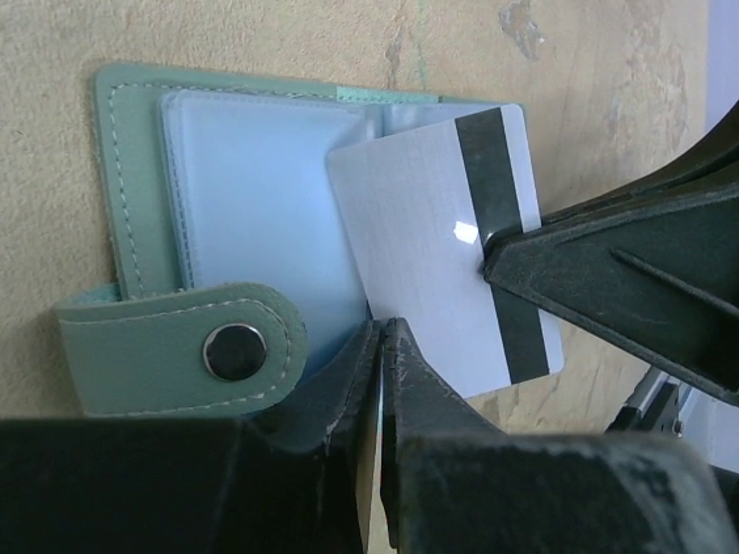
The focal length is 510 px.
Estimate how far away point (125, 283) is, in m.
0.096
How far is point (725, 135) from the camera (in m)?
0.163
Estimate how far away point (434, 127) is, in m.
0.132
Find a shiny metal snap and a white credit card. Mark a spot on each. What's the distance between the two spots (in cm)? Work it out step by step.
Shiny metal snap: pixel (235, 347), depth ≈ 8.2 cm
White credit card: pixel (426, 193), depth ≈ 13.5 cm
Gap in the image plane ≈ 4.4 cm
Depth gap = 13.5 - 8.2 = 5.3 cm
Distance = sqrt(gap in the image plane^2 + depth gap^2) = sqrt(4.4^2 + 5.3^2) = 6.9 cm
